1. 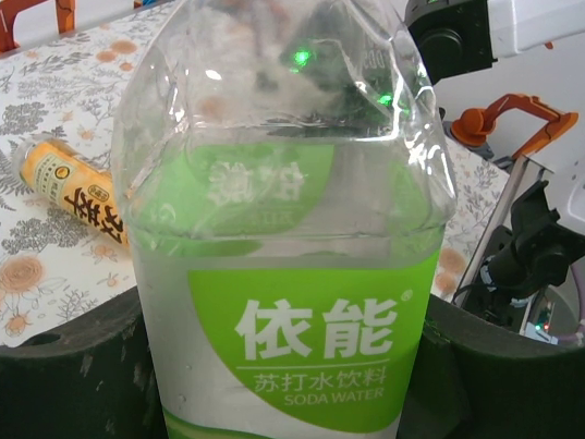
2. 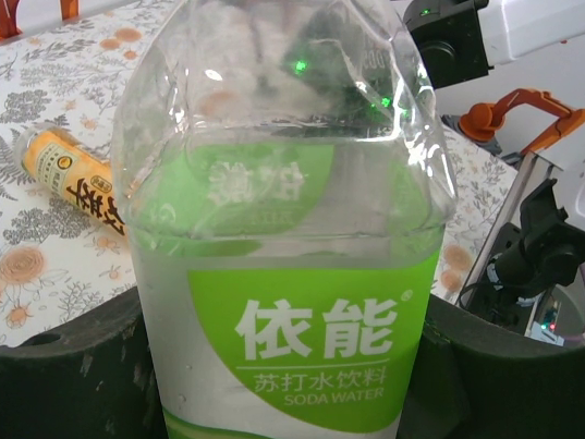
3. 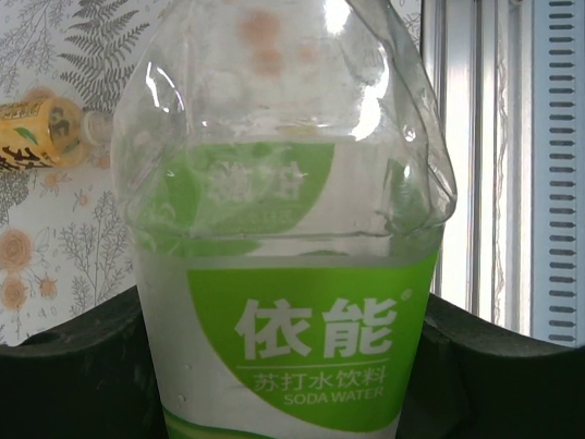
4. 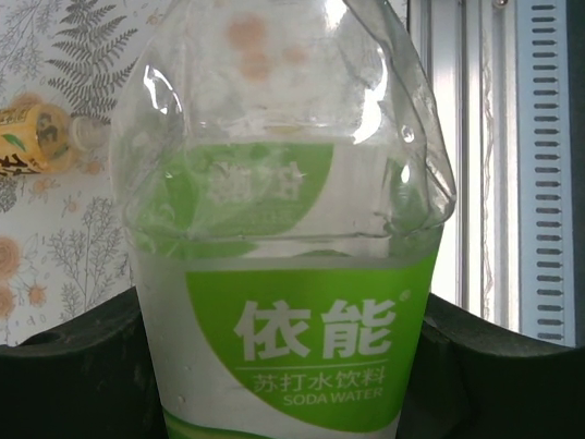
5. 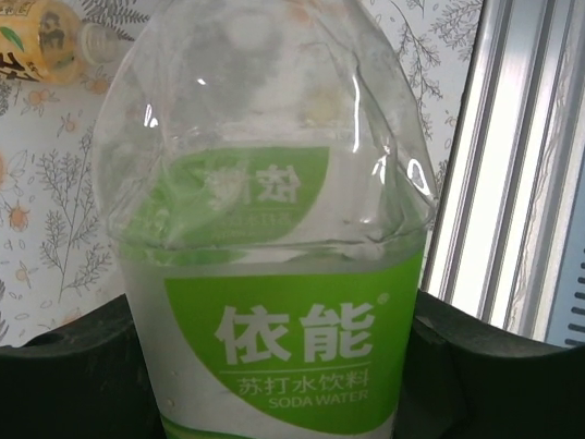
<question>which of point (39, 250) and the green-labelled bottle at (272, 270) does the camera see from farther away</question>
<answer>point (39, 250)</answer>
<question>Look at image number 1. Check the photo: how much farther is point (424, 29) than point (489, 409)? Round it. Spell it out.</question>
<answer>twenty-six centimetres</answer>
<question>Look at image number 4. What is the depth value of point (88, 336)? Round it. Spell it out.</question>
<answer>seven centimetres</answer>
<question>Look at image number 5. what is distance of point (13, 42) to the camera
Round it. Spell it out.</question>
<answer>twenty-nine centimetres</answer>
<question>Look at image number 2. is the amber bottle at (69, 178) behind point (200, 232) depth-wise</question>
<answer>yep</answer>
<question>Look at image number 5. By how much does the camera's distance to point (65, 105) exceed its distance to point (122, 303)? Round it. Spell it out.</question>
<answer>twenty-six centimetres</answer>
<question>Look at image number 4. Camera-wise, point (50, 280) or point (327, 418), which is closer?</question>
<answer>point (327, 418)</answer>
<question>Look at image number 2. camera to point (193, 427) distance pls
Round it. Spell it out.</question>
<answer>eight centimetres</answer>
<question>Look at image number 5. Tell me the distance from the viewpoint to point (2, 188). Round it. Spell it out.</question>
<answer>thirty-six centimetres</answer>
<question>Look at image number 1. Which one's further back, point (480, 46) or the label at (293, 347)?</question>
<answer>point (480, 46)</answer>
